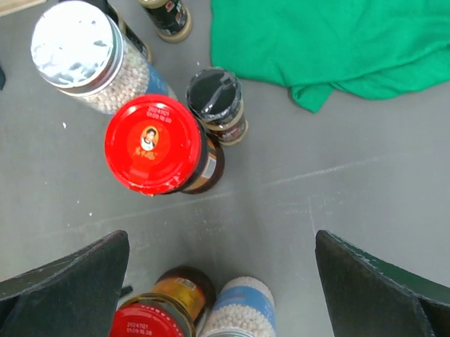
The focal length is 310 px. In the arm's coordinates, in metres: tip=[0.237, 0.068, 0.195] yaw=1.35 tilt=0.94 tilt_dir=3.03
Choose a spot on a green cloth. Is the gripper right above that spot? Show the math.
Green cloth: at (367, 48)
Spot straight below the gripper: (249, 223)
Error right in the picture ≈ 0.116 m
Error up in the picture ≈ 0.172 m
Picture right, in the arm's axes = (cos(yaw), sin(yaw)) = (cos(1.35), sin(1.35)) = (0.219, 0.976)
Picture up, in the arm's axes = (-sin(yaw), cos(yaw)) = (-0.976, 0.219)
Move = error right · picture right + error up · picture up = 0.116 · (0.219, 0.976) + 0.172 · (-0.976, 0.219) = (-0.142, 0.151) m
Goal = tip + move = (0.237, 0.068) + (-0.142, 0.151) = (0.095, 0.219) m
Distance to move = √((-0.142)² + 0.151²) = 0.207 m
Lined up (within 0.02 m)? 0.207 ≥ 0.02, so no
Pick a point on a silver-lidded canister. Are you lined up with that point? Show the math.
Silver-lidded canister: at (81, 51)
Spot straight below the gripper: (249, 223)
Error right in the picture ≈ -0.094 m
Error up in the picture ≈ 0.112 m
Picture right, in the arm's axes = (cos(yaw), sin(yaw)) = (cos(1.35), sin(1.35)) = (0.219, 0.976)
Picture up, in the arm's axes = (-sin(yaw), cos(yaw)) = (-0.976, 0.219)
Move = error right · picture right + error up · picture up = -0.094 · (0.219, 0.976) + 0.112 · (-0.976, 0.219) = (-0.130, -0.067) m
Goal = tip + move = (0.237, 0.068) + (-0.130, -0.067) = (0.107, 0.001) m
Distance to move = √((-0.130)² + (-0.067)²) = 0.146 m
Lined up (within 0.02 m)? 0.146 ≥ 0.02, so no
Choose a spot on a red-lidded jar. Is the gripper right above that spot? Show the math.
Red-lidded jar: at (161, 152)
Spot straight below the gripper: (249, 223)
Error right in the picture ≈ -0.047 m
Error up in the picture ≈ 0.051 m
Picture right, in the arm's axes = (cos(yaw), sin(yaw)) = (cos(1.35), sin(1.35)) = (0.219, 0.976)
Picture up, in the arm's axes = (-sin(yaw), cos(yaw)) = (-0.976, 0.219)
Move = error right · picture right + error up · picture up = -0.047 · (0.219, 0.976) + 0.051 · (-0.976, 0.219) = (-0.060, -0.035) m
Goal = tip + move = (0.237, 0.068) + (-0.060, -0.035) = (0.177, 0.033) m
Distance to move = √((-0.060)² + (-0.035)²) = 0.069 m
Lined up (within 0.02 m)? 0.069 ≥ 0.02, so no
